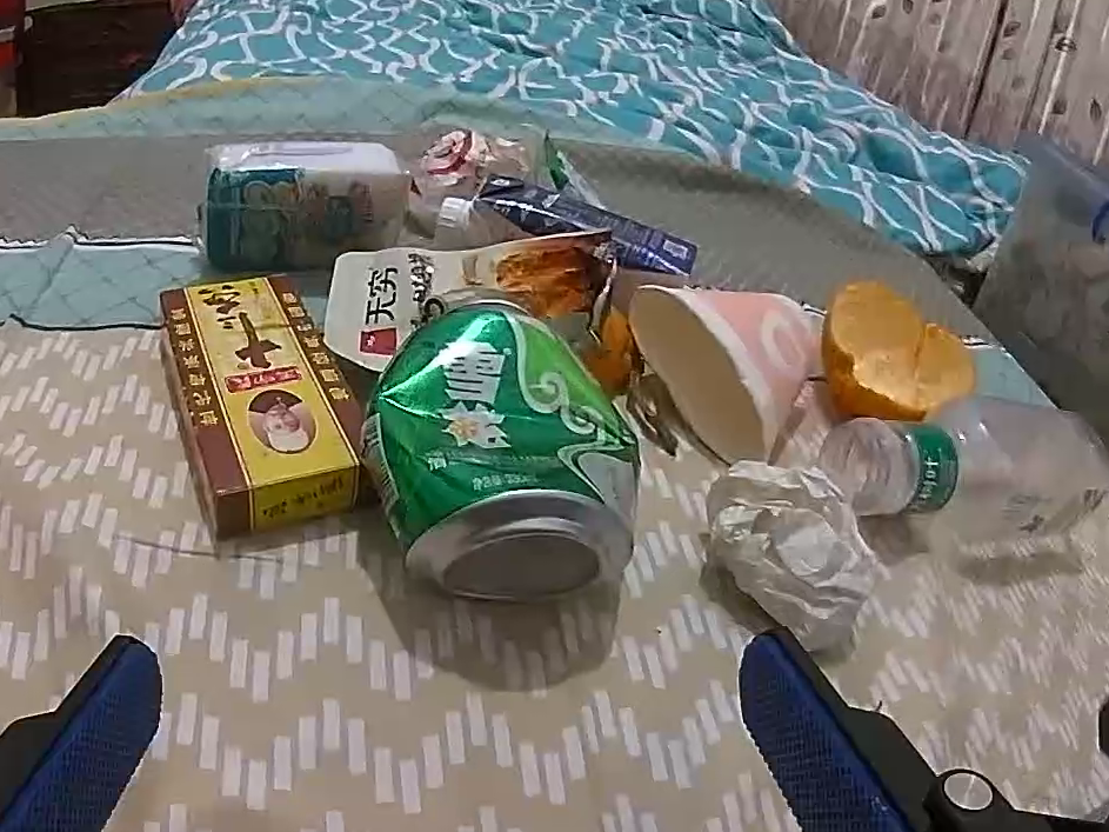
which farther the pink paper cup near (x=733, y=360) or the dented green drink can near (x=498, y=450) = pink paper cup
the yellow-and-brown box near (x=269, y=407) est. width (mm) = 61
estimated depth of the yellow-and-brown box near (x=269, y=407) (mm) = 242
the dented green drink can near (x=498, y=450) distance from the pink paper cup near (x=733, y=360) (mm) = 130
